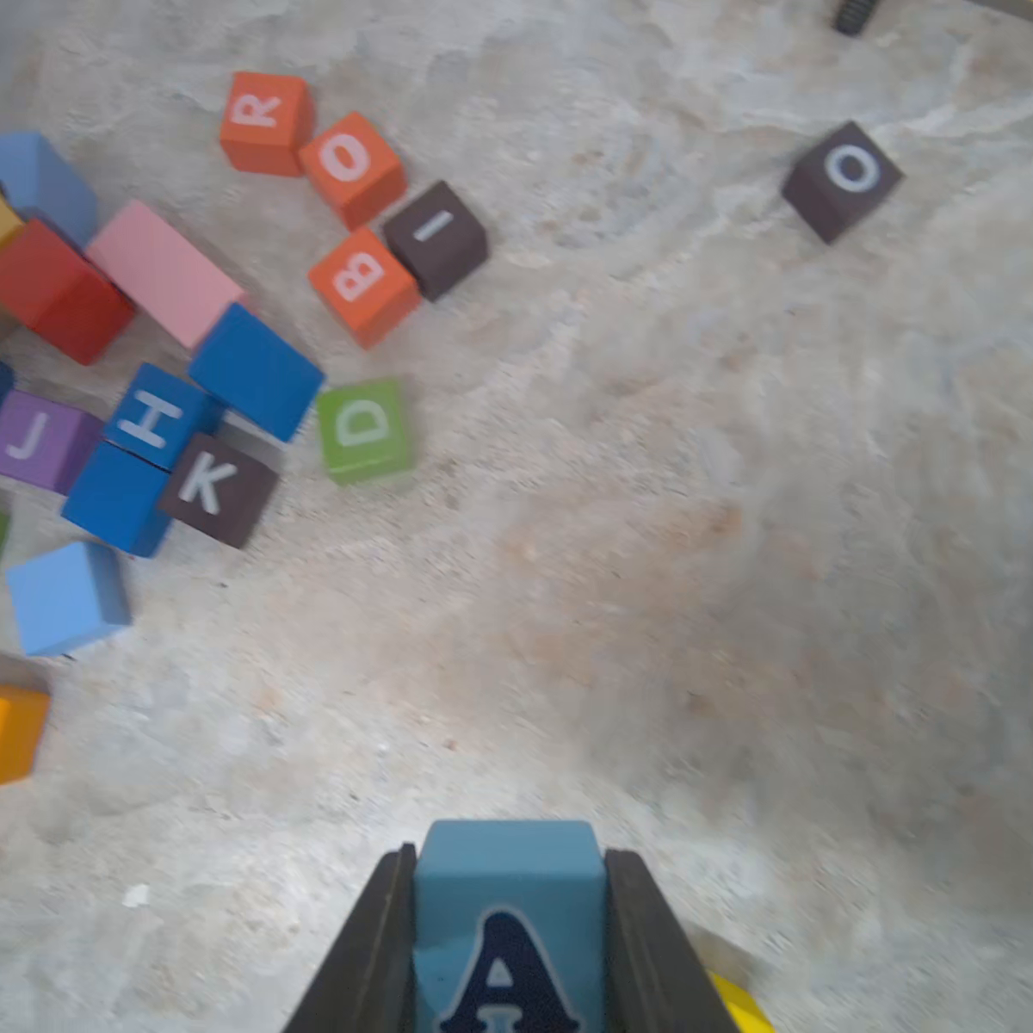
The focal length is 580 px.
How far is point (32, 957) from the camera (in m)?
0.20
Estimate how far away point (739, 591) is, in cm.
21.5
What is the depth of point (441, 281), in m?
0.23
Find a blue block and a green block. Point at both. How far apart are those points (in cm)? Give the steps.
Blue block: at (251, 371), depth: about 21.0 cm
Green block: at (360, 414), depth: about 21.4 cm
Offset in the image plane: about 4.1 cm
Depth offset = 21.4 - 21.0 = 0.4 cm
Straight-line distance = sqrt(offset in the image plane^2 + depth offset^2) = sqrt(4.1^2 + 0.4^2) = 4.1 cm
